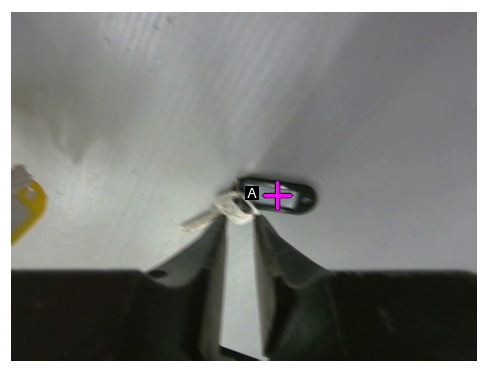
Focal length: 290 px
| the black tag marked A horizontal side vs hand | right |
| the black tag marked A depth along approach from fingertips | 19 mm |
